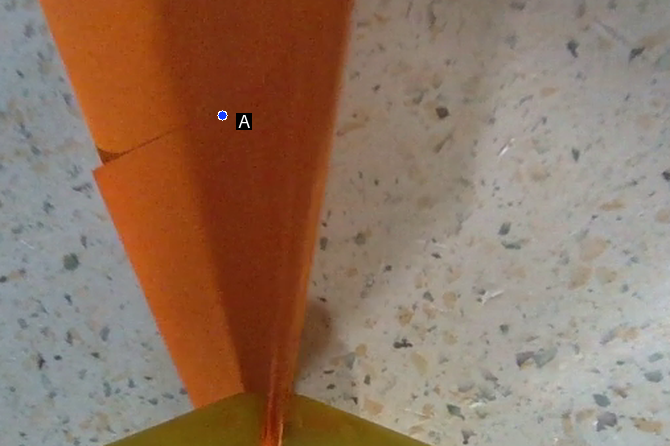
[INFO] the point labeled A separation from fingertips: 2.2 in
